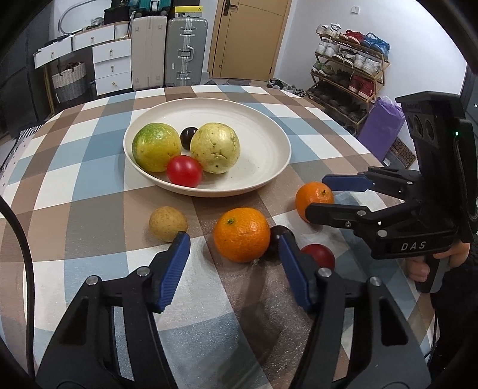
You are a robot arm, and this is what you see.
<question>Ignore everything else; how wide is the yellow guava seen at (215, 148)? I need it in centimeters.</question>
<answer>About 5.1 centimeters, judging by the image.</answer>
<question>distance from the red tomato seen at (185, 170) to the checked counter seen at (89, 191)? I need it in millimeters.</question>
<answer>They're about 129 millimeters apart.</answer>
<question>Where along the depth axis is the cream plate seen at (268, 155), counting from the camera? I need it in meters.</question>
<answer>Roughly 0.257 meters from the viewpoint.</answer>
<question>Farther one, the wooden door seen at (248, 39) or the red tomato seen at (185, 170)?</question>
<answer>My answer is the wooden door.</answer>
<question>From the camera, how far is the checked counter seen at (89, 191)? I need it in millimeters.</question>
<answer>About 171 millimeters from the camera.</answer>
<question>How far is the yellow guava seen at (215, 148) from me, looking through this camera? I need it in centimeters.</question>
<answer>18.0 centimeters.</answer>
